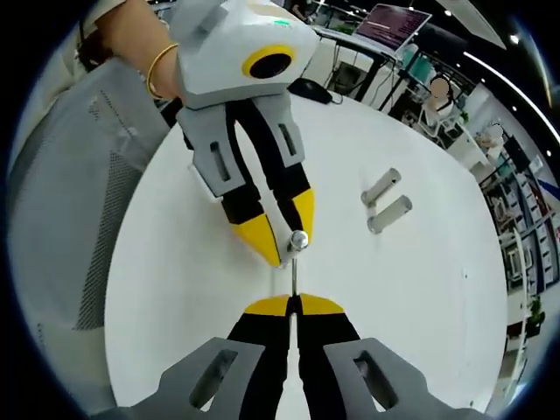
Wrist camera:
Prompt: Which of point (228, 154) and point (328, 56) is at the front, depth-wise?
Response: point (228, 154)

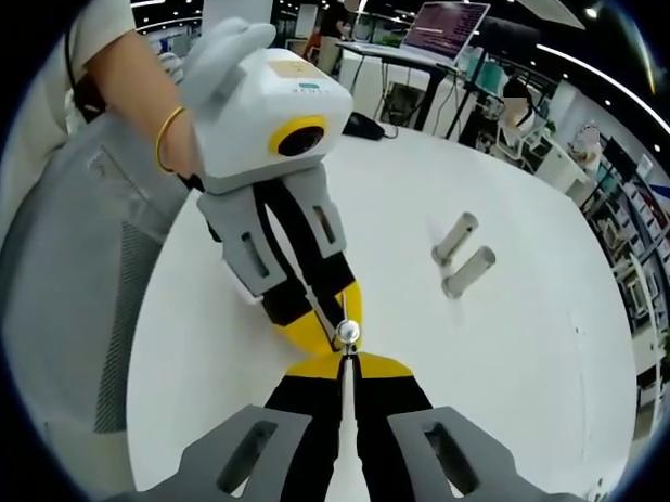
Prompt: Which of point (520, 247) and point (175, 108) is at the front, depth-wise?
Response: point (175, 108)

